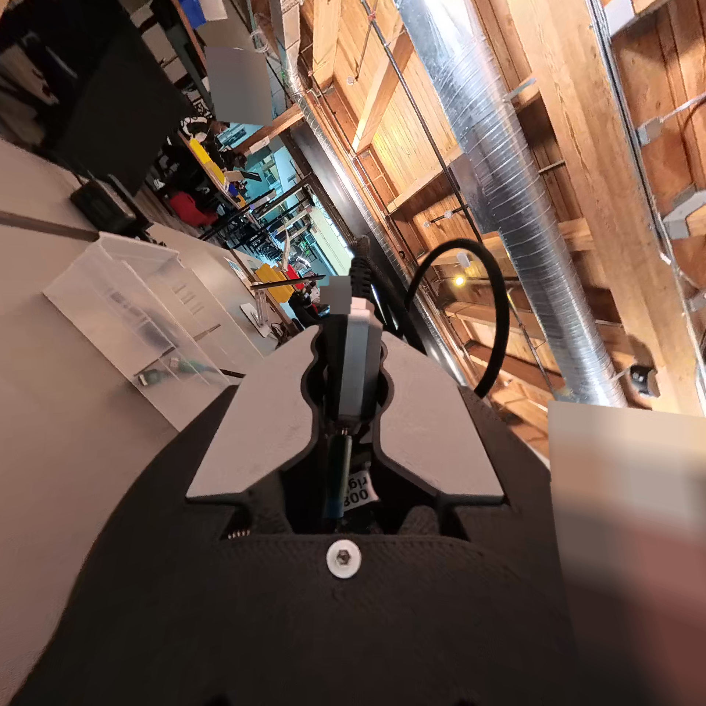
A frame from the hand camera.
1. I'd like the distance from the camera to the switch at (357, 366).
approx. 10.2 cm
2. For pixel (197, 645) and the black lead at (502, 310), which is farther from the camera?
the black lead at (502, 310)
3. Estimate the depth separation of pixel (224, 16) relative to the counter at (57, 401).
approx. 142.6 cm
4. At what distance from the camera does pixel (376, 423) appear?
approx. 8.1 cm
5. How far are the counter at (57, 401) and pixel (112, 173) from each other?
approx. 92.1 cm
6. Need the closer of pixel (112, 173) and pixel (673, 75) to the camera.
pixel (112, 173)
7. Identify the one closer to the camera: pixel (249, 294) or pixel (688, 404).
pixel (249, 294)
